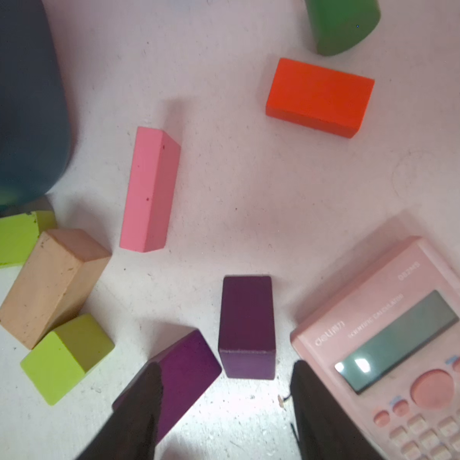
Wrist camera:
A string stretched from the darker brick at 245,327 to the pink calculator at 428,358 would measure 9.4 centimetres.
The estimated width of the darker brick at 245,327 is 2.9 centimetres.
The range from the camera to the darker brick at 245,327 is 13.7 centimetres.
